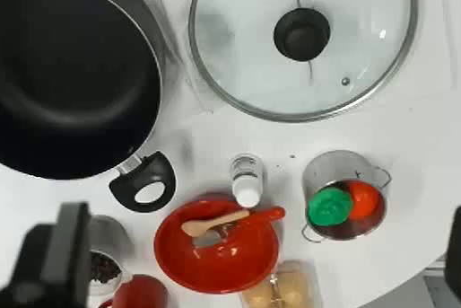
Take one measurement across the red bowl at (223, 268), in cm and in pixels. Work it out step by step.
Physical size ~ 16.4 cm
Opposite edges: (154, 246), (278, 246)
Apparent size = 278 - 154 = 124 px
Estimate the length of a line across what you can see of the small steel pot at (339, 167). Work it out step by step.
Physical size ~ 11.0 cm
Opposite edges: (347, 151), (347, 239)
Apparent size = 239 - 151 = 88 px
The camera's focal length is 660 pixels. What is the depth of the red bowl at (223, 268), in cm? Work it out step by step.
Depth = focal length * physical size / apparent size = 660 * 16.4 / 124 = 87.3 cm
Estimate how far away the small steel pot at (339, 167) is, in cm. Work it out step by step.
Depth = focal length * physical size / apparent size = 660 * 11.0 / 88 = 82.5 cm
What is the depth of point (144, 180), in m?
0.780
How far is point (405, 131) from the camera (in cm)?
80.7
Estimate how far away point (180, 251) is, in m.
0.907
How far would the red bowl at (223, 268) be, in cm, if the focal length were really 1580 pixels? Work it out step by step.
Depth = focal length * physical size / apparent size = 1580 * 16.4 / 124 = 209.0 cm
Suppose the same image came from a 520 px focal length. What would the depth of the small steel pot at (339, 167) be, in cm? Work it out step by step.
Depth = focal length * physical size / apparent size = 520 * 11.0 / 88 = 65.0 cm
